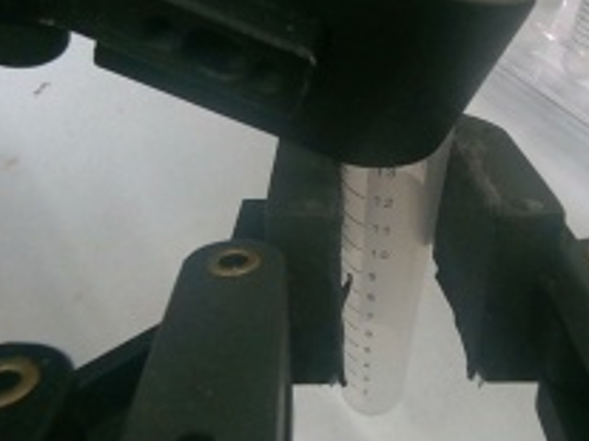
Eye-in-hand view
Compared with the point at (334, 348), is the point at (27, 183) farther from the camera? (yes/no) yes
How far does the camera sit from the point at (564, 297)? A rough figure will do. It's 3 inches away.
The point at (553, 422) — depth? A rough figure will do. About 3 inches from the camera.
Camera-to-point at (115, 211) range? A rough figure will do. Its depth is about 9 inches.
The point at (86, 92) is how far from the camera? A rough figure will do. 10 inches or so.
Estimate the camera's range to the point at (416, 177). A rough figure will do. Looks like 3 inches.
